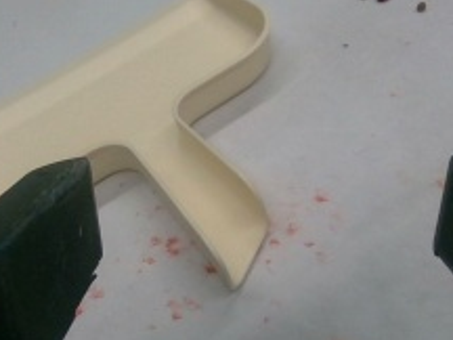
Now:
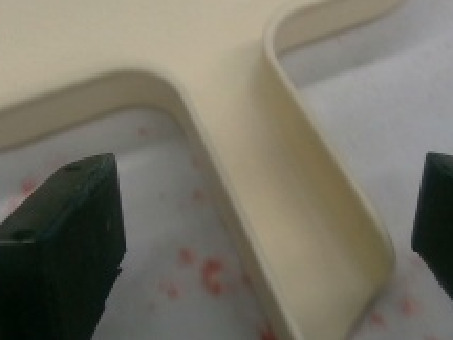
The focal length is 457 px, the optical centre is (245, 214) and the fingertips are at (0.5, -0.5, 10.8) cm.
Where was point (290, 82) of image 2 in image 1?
[195, 132]
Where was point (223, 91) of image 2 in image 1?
[164, 150]
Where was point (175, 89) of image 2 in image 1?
[129, 150]
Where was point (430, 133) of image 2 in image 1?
[293, 136]
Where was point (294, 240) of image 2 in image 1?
[218, 214]
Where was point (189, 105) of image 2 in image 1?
[140, 158]
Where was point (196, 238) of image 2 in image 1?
[160, 228]
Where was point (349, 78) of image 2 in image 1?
[238, 122]
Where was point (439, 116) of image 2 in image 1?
[297, 126]
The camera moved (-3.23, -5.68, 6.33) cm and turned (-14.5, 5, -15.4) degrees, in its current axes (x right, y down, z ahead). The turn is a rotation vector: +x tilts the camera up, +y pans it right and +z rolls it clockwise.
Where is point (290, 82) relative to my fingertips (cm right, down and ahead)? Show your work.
Match in image 1: (195, 132)
Lens distortion: small
With the camera's turn undone = (195, 132) rotated by (14.5, -5, 15.4) degrees = (191, -14)
Shift in x = 191 - 290 = -99 px
Pixels from centre = 191 - 245 = -54 px
Depth = (focal length * move right - pixels from centre * move ahead) / shift = (457 * (-3.23) - (-54) * 6.33) / (-99) = (-1476.11 - (-341.82)) / (-99) = -1134.29 / (-99) = 11.5 cm
Right of the camera = (x - centre x) * depth / focal length = (290 - 245) * 11.5 / 457 = 1.1 cm
Down from the camera = (y - centre y) * depth / focal length = (82 - 214) * 11.5 / 457 = -3.3 cm
From the fingertips = (right, down, depth) - fingertips = (1.1, -3.3, 11.5) - (0.5, -0.5, 10.8) = (0.6, -2.8, 0.7) cm
If I closed now, would that point be between the fingertips? no
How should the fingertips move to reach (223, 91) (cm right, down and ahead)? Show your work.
Match in image 1: (164, 150)
Lens distortion: small
With the camera's turn undone = (164, 150) rotated by (14.5, -5, 15.4) degrees = (153, -4)
Shift in y = -4 - 91 = -95 px
Pixels from centre = -4 - 214 = -218 px
Depth = (focal length * move down - pixels from centre * move ahead) / shift = (457 * (-5.68) - (-218) * 6.33) / (-95) = (-2595.76 - (-1379.94)) / (-95) = -1215.82 / (-95) = 12.8 cm
Right of the camera = (x - centre x) * depth / focal length = (223 - 245) * 12.8 / 457 = -0.6 cm
Down from the camera = (y - centre y) * depth / focal length = (91 - 214) * 12.8 / 457 = -3.4 cm
From the fingertips = (right, down, depth) - fingertips = (-0.6, -3.4, 12.8) - (0.5, -0.5, 10.8) = (-1.1, -2.9, 2.0) cm
If I closed now, would that point be between the fingertips? no
